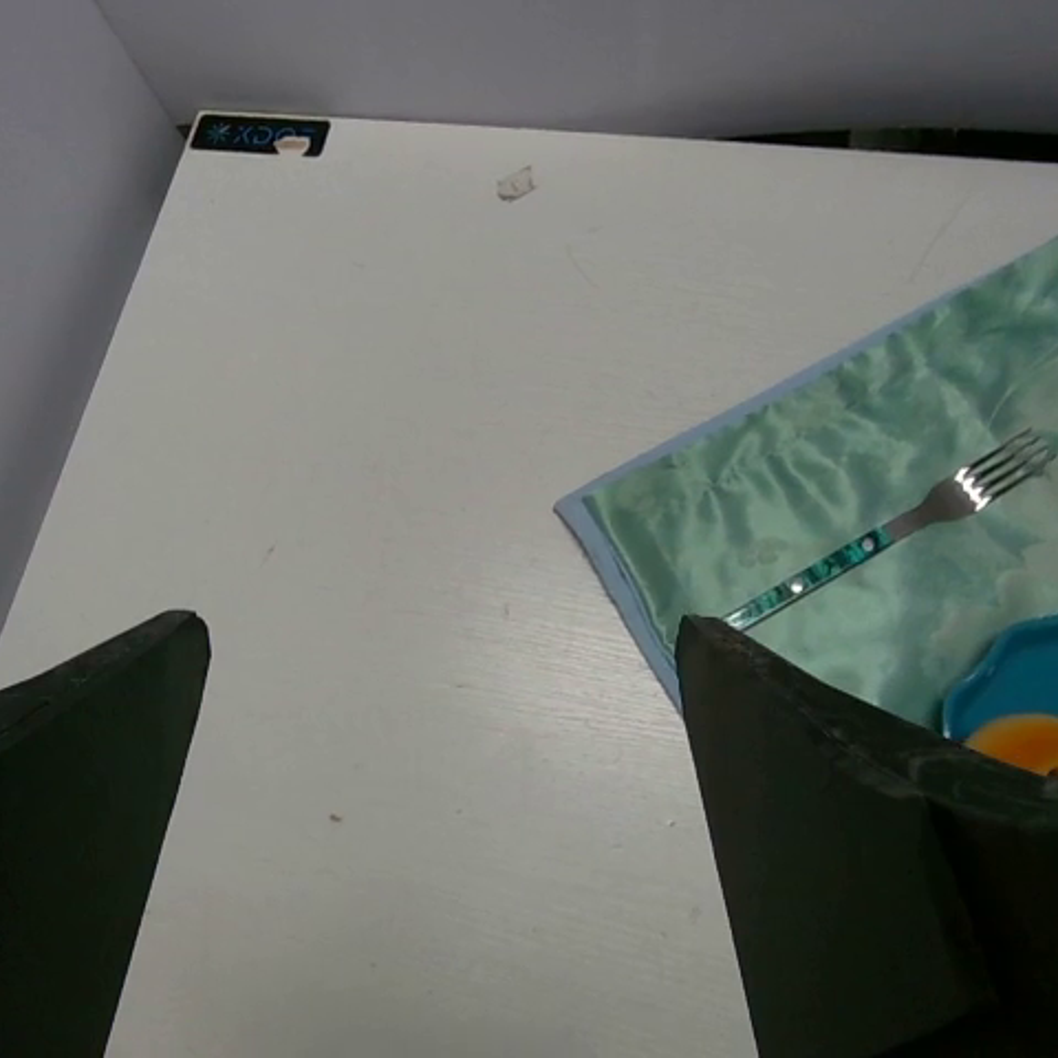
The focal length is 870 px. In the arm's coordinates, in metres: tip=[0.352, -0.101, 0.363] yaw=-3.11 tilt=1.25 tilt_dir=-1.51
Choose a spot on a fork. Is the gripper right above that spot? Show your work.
Fork: at (957, 497)
Where the gripper would land: (528, 796)
Offset right in the picture ~ 0.249 m
Offset up in the picture ~ 0.160 m
Picture right, in the arm's axes = (cos(yaw), sin(yaw)) = (cos(-3.11), sin(-3.11)) = (-1.000, -0.032)
Picture up, in the arm's axes = (-sin(yaw), cos(yaw)) = (0.032, -1.000)
Move = offset right * picture right + offset up * picture up = 0.249 * (-1.000, -0.032) + 0.160 * (0.032, -1.000) = (-0.244, -0.168) m
Target = tip + move = (0.352, -0.101) + (-0.244, -0.168) = (0.108, -0.269) m
Length of the move = sqrt((-0.244)**2 + (-0.168)**2) = 0.296 m
Lined up (within 0.02 m)? 0.296 >= 0.02, so no
